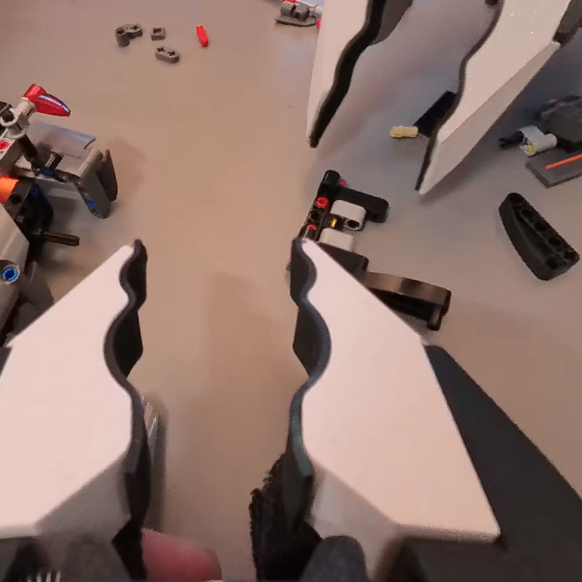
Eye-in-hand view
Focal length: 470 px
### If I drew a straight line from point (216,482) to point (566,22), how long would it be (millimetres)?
Just about 189 mm.

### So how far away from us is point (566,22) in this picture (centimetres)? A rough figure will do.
Maybe 17 cm.

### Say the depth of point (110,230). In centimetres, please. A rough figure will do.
Maybe 21 cm.

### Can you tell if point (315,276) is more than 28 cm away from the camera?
No.

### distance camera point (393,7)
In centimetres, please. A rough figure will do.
Depth: 21 cm.

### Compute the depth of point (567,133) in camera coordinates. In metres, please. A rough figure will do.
It's about 0.24 m away.

